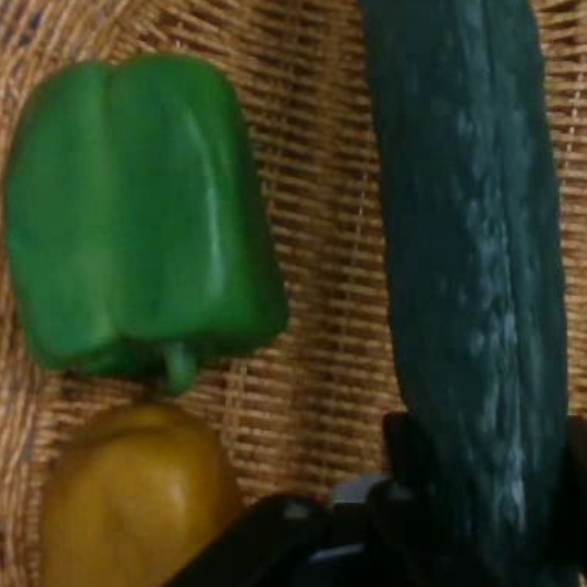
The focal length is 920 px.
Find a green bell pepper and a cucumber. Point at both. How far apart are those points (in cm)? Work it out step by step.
Green bell pepper: at (137, 224), depth ~ 22.6 cm
Cucumber: at (463, 224), depth ~ 15.2 cm
Difference across the image ~ 6.9 cm
Depth difference = 22.6 - 15.2 = 7.4 cm
Total distance = sqrt(difference across the image**2 + depth difference**2) = sqrt(6.9**2 + 7.4**2) = 10.1 cm
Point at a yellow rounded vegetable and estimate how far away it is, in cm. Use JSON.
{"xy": [135, 520], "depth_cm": 23.2}
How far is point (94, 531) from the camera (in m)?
0.236
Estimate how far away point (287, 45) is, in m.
0.288
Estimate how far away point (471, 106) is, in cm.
15.1
